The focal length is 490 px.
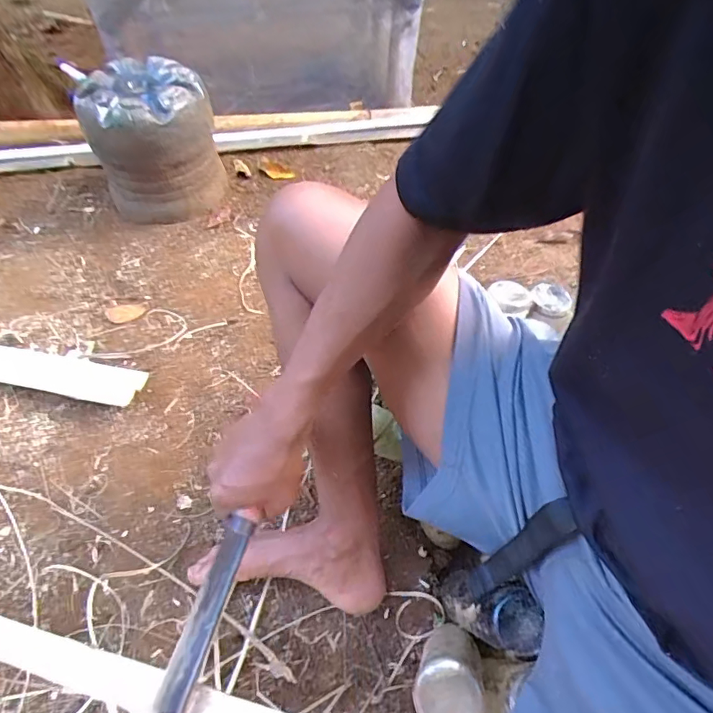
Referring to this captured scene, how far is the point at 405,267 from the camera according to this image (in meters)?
0.363

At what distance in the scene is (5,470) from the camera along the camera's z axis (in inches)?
29.01

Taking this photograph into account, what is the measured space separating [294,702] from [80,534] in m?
0.357

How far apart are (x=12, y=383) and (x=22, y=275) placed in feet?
1.021

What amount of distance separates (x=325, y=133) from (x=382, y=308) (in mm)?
1068

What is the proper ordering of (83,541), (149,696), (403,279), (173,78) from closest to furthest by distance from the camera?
(403,279) → (149,696) → (83,541) → (173,78)

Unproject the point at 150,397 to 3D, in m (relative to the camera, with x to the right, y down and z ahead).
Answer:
(-0.338, 0.068, 0.812)

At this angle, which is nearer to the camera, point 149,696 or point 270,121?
point 149,696

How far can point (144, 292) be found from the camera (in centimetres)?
97.1

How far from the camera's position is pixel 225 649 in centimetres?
59.0

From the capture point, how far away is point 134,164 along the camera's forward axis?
95.1cm

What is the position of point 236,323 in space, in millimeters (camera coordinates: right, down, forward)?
(-222, -62, 917)

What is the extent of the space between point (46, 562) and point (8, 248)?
74.3 cm

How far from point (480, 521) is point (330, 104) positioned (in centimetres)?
142.3

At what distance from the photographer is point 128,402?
2.547 ft

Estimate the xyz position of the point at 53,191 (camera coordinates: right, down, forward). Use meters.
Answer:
(-0.727, -0.397, 1.187)

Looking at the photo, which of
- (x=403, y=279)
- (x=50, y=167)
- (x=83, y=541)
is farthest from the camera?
(x=50, y=167)

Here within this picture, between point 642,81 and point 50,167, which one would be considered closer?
point 642,81

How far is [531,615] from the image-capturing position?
443 mm

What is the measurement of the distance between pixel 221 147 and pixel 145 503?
0.929 meters

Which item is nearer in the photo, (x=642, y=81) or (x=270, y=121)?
(x=642, y=81)

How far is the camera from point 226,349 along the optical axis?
2.867 ft

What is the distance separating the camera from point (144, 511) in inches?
27.33
